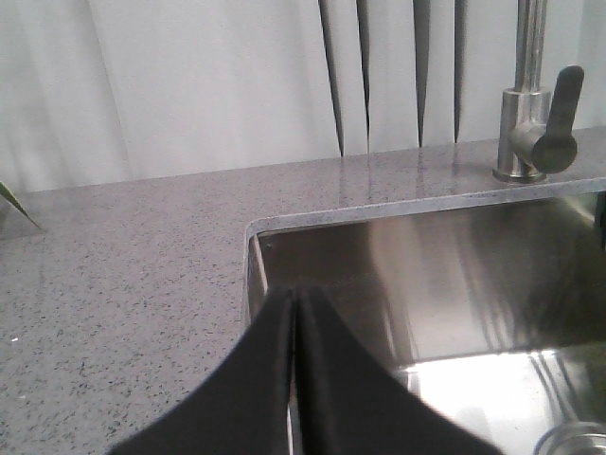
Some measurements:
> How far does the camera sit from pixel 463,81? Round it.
It's roughly 59 centimetres from the lens.
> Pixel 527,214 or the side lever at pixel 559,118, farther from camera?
Pixel 527,214 lies farther out.
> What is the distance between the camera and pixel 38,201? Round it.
58 centimetres, roughly.
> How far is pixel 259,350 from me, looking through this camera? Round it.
9 centimetres.
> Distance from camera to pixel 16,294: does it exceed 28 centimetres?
yep
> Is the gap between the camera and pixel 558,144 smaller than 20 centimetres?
nope
